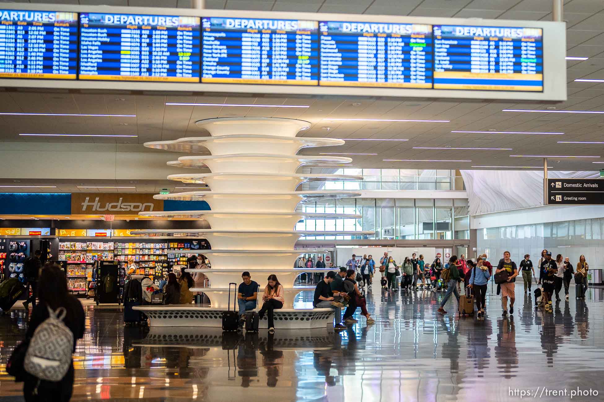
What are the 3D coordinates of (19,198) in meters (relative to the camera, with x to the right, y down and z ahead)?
(-9.05, -0.06, 21.52)

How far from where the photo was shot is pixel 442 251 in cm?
4106

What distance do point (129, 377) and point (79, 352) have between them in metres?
2.49

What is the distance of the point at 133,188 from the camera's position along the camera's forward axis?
71.9 ft

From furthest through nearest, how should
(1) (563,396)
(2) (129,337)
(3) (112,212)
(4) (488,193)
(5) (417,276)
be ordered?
1. (4) (488,193)
2. (5) (417,276)
3. (3) (112,212)
4. (2) (129,337)
5. (1) (563,396)

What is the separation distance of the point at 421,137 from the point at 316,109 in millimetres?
4387

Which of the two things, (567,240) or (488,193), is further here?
(488,193)

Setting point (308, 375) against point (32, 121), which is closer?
point (308, 375)

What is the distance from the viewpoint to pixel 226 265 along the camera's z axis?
13.6 meters

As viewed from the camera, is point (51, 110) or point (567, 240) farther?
point (567, 240)

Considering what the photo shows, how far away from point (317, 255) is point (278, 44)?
1565 inches

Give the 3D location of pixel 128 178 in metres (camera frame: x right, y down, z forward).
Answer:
(-4.72, -0.60, 18.27)

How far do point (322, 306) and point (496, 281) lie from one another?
5.25m

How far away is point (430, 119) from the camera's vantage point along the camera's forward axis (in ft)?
45.9

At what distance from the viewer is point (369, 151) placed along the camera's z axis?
19.0 m

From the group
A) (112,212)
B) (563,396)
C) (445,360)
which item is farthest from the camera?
(112,212)

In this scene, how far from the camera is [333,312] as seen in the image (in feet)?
45.6

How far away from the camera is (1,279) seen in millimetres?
23984

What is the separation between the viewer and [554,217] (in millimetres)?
35500

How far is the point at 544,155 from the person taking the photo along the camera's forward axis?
2006 cm

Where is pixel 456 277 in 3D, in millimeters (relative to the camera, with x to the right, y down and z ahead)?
(4075, 2027, 17781)

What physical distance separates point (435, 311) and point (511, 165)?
713 cm

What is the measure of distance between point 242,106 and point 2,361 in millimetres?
5902
